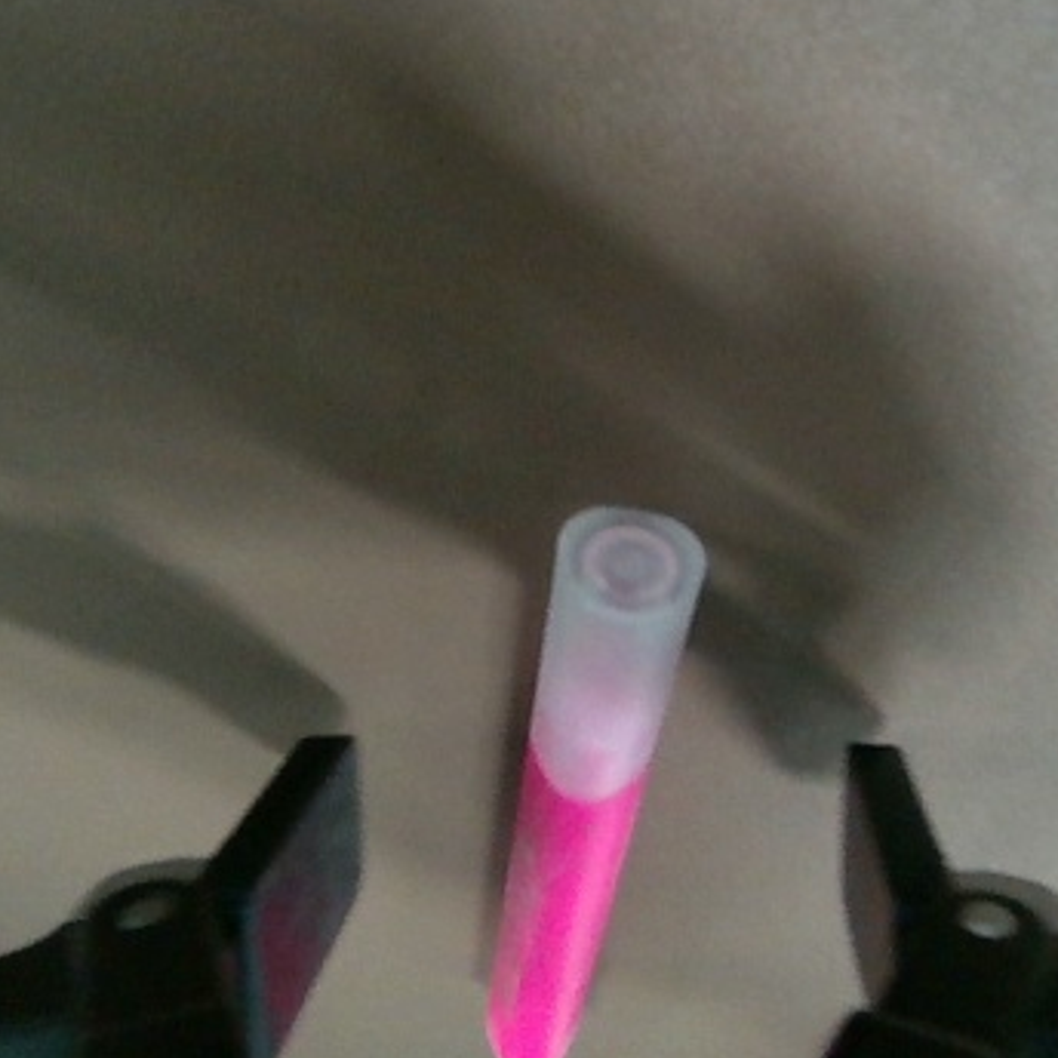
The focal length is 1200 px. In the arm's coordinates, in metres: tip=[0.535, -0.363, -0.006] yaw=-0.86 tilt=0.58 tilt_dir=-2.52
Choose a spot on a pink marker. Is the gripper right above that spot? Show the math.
Pink marker: pixel (567, 893)
Going straight down, the gripper lands at: (597, 844)
Gap right in the picture ≈ -0.004 m
Gap up in the picture ≈ -0.005 m
Picture right, in the arm's axes = (cos(yaw), sin(yaw)) = (cos(-0.86), sin(-0.86)) = (0.652, -0.758)
Picture up, in the arm's axes = (-sin(yaw), cos(yaw)) = (0.758, 0.652)
Move = gap right · picture right + gap up · picture up = -0.004 · (0.652, -0.758) + (-0.005) · (0.758, 0.652) = (-0.006, 0.000) m
Goal = tip + move = (0.535, -0.363) + (-0.006, 0.000) = (0.529, -0.363) m
Distance to move = √((-0.006)² + 0.000²) = 0.006 m
Lined up (within 0.02 m)? 0.006 < 0.02, so yes
